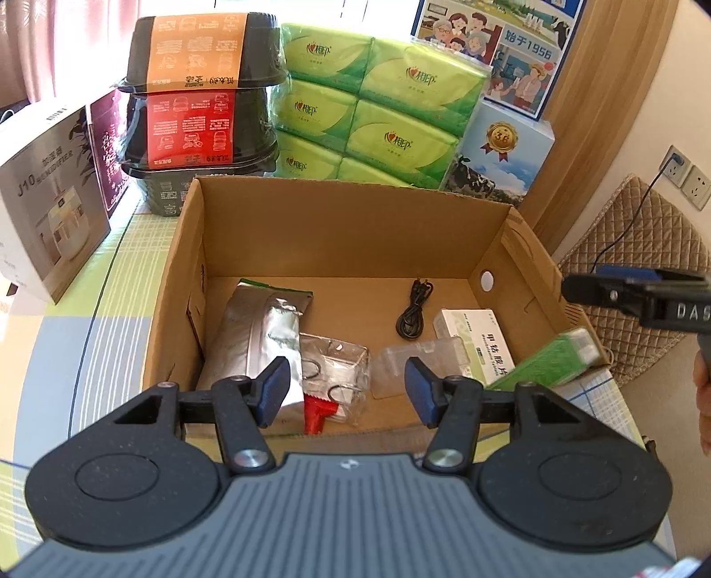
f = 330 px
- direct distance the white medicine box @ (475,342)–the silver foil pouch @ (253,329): 22.5 cm
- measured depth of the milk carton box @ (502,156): 42.1 cm
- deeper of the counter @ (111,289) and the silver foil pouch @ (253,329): the counter
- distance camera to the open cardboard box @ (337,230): 32.6 cm
